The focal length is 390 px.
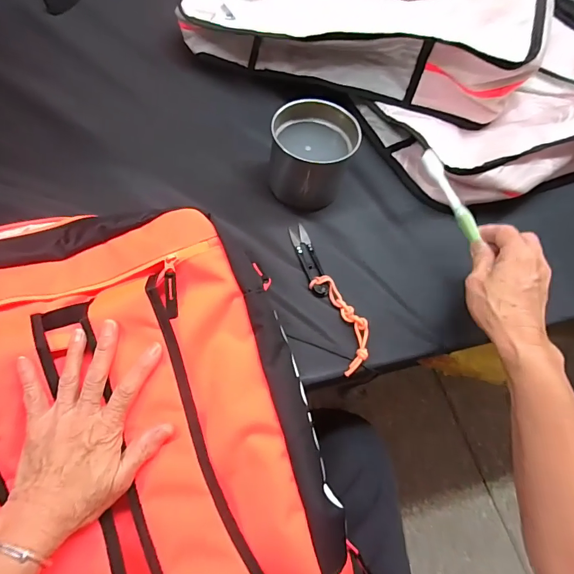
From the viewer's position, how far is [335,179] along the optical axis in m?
0.506

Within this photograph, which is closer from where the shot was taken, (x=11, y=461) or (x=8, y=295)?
(x=11, y=461)

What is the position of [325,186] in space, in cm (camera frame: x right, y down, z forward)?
(4.5, -13.1, 50.1)

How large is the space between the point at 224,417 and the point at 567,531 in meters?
0.279

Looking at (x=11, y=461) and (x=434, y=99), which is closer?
(x=11, y=461)

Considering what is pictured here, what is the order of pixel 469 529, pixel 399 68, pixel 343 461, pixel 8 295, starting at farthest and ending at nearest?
1. pixel 469 529
2. pixel 399 68
3. pixel 343 461
4. pixel 8 295

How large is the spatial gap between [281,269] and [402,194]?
0.215 m

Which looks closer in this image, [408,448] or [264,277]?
[264,277]

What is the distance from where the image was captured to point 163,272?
38.4cm

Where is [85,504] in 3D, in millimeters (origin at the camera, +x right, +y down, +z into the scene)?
(-164, 174, 311)

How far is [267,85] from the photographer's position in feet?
1.975

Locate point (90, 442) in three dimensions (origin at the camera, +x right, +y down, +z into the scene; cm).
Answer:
(-16.9, 13.2, 32.5)

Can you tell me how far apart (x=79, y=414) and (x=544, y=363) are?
399 mm

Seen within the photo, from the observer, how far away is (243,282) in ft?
1.317

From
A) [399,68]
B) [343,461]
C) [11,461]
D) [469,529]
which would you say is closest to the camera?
[11,461]

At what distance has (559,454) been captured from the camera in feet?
1.119

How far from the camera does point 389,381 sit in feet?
4.011

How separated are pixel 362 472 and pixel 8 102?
67.9cm

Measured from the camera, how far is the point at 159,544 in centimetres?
33.4

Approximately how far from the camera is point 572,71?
23.69 inches

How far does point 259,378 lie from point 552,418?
0.244 meters

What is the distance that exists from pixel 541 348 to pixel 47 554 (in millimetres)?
429

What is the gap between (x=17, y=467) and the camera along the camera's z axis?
323 mm
